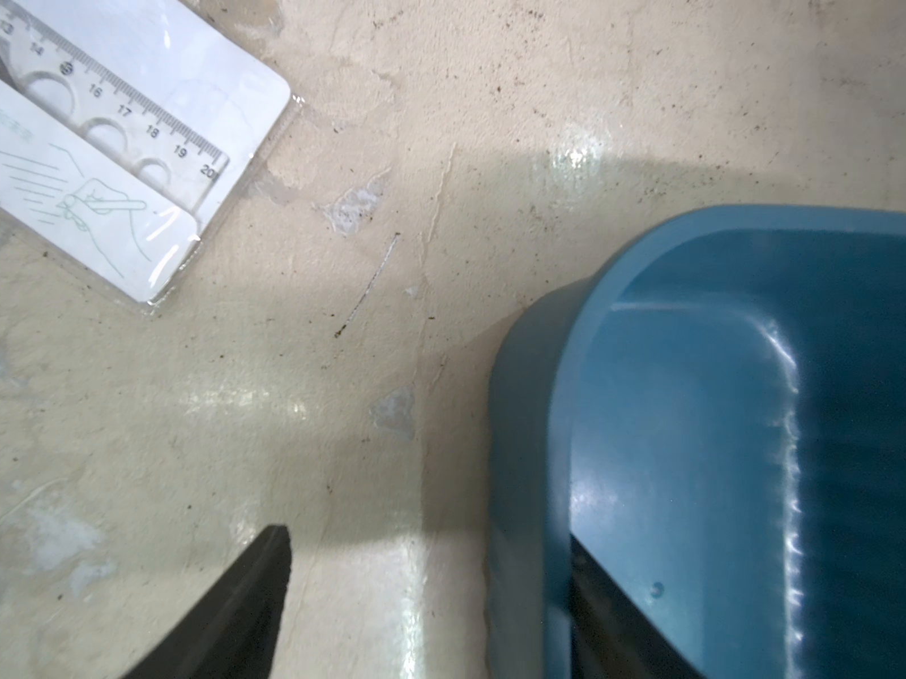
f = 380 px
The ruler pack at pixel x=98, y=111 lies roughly 14.7 centimetres from the fingertips.
